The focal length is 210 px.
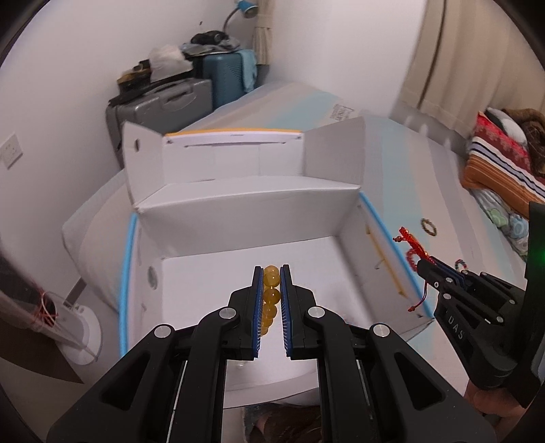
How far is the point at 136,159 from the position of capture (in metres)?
0.248

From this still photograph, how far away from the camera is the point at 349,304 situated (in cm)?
30.7

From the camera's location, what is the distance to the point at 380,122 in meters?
0.936

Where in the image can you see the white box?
(238, 204)

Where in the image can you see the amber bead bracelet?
(271,290)

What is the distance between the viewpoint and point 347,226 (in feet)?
1.171

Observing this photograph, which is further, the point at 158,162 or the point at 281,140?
the point at 281,140

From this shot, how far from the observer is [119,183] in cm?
43.4

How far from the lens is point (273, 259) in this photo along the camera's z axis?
0.349 meters

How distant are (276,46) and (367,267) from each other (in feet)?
4.394

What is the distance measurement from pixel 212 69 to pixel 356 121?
2.702 ft

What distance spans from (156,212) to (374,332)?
0.874ft

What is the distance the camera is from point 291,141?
1.607ft

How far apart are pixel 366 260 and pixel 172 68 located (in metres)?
0.929

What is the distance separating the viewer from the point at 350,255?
358mm

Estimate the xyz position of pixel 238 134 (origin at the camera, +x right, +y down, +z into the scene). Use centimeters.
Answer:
(-7.5, -20.6, 44.9)

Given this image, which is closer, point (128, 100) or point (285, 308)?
point (285, 308)

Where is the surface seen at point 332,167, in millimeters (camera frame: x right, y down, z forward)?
(121, -110, 388)

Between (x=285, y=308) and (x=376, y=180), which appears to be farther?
(x=376, y=180)
